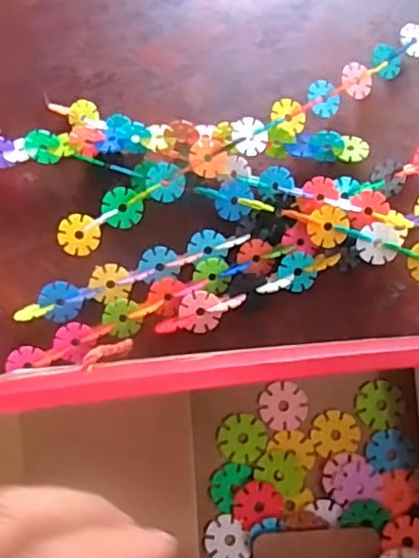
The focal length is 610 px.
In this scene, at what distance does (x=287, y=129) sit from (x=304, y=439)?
264 mm

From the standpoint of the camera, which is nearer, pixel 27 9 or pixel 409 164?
pixel 409 164

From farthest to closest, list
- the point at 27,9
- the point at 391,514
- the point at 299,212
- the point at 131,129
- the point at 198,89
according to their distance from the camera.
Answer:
1. the point at 27,9
2. the point at 198,89
3. the point at 131,129
4. the point at 299,212
5. the point at 391,514

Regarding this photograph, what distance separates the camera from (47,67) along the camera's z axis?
62.7 cm

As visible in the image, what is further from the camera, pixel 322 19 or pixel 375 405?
pixel 322 19

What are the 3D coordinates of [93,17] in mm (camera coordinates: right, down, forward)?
(-120, -272, 656)

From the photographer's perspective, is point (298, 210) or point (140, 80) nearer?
point (298, 210)

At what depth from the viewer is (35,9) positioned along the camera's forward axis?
0.668m

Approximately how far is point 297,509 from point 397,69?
403mm

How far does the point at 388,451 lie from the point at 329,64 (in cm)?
37.9

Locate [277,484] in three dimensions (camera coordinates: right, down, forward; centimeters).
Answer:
(4.4, 13.3, 38.9)

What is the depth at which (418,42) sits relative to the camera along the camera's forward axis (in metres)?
0.570

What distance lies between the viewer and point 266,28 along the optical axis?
618 millimetres

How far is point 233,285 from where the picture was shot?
47.6 cm

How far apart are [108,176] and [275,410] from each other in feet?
0.854

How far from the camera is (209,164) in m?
0.510

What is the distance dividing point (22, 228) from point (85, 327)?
0.421ft

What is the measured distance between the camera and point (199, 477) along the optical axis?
1.307ft

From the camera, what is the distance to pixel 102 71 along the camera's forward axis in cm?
61.9

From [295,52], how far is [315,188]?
19.0cm

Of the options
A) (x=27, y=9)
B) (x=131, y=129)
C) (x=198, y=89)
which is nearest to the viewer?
(x=131, y=129)

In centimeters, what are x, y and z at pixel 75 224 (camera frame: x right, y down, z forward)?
(-10.4, -4.2, 49.1)

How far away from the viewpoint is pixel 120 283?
0.486m
